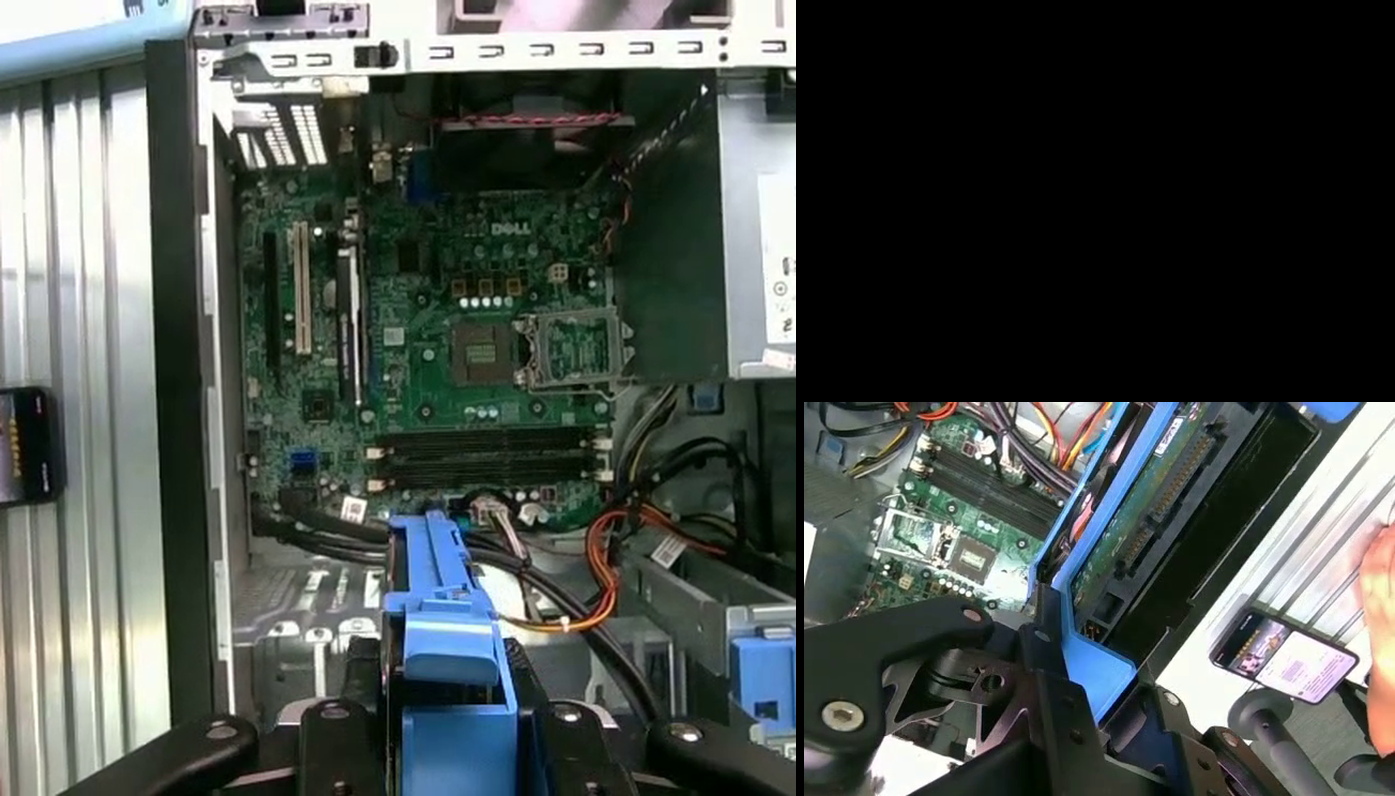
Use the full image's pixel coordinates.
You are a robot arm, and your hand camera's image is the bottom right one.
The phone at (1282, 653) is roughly 3.2in across.
